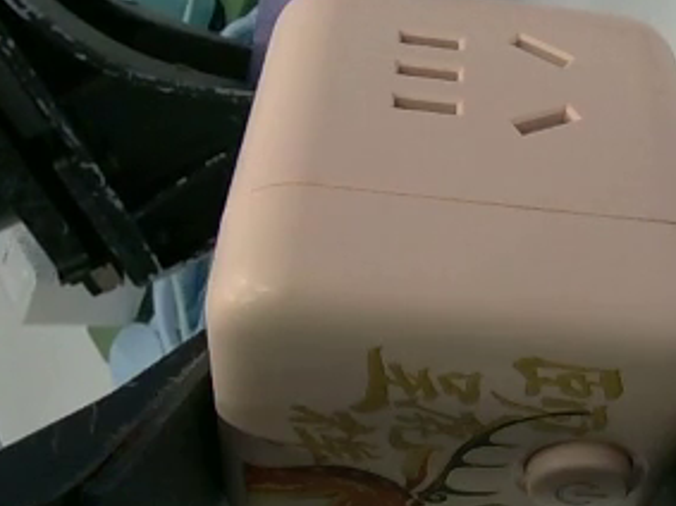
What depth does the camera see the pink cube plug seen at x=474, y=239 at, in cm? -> Somewhere near 10.0cm.
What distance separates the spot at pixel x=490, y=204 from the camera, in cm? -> Roughly 10.3cm from the viewpoint.
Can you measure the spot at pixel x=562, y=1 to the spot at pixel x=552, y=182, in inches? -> Around 9.6in, point to point.
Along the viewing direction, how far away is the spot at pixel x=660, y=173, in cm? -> About 10.7cm from the camera.
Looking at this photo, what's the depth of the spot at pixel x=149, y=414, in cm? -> The depth is 10.6cm.
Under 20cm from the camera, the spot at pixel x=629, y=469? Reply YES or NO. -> YES.
